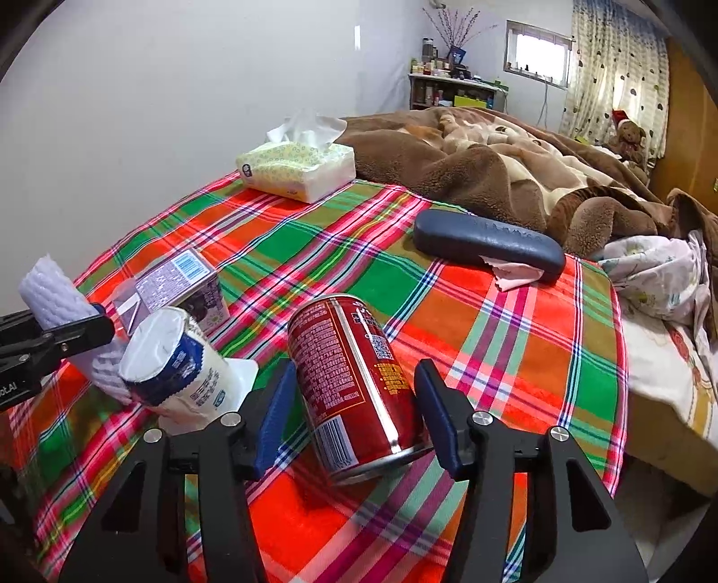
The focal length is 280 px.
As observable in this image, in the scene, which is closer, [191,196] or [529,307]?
[529,307]

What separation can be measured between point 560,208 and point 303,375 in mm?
441

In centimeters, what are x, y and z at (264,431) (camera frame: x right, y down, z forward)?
(-2.6, 4.0, 7.4)

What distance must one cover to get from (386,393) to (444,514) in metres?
0.08

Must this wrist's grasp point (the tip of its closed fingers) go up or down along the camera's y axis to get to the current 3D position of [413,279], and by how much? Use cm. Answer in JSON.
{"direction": "up", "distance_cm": 5.1}

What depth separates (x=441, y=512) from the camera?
3.94 inches

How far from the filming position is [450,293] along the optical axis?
203 mm

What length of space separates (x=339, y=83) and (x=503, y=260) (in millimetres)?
1592

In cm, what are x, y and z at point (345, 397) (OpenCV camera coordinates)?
(-0.2, 3.8, 10.1)

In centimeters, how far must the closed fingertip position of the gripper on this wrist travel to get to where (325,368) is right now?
2.3

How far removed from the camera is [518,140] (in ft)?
1.80

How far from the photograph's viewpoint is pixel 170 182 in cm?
87.0

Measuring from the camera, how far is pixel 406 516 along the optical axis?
10.1 cm

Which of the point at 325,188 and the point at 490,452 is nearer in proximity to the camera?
the point at 490,452

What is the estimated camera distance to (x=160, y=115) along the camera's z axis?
67.8cm

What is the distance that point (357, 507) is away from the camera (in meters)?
0.11

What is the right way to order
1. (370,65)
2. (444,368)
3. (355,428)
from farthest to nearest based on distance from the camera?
(370,65), (444,368), (355,428)

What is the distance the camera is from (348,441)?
0.299 ft

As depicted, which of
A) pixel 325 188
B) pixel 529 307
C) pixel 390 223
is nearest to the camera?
pixel 529 307

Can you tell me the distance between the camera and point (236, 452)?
6.6 centimetres

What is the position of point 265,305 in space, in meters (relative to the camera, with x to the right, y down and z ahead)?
(-0.064, 0.005, 0.199)

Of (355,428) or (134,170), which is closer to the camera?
(355,428)

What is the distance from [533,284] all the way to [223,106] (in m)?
1.24

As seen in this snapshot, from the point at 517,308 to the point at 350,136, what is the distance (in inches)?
16.35

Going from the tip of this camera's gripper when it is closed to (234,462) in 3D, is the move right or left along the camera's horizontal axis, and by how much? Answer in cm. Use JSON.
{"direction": "left", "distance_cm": 3.3}

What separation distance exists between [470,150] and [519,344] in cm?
37.9

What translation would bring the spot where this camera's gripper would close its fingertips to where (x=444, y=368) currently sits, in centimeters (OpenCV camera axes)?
(5.6, 0.7, 3.0)
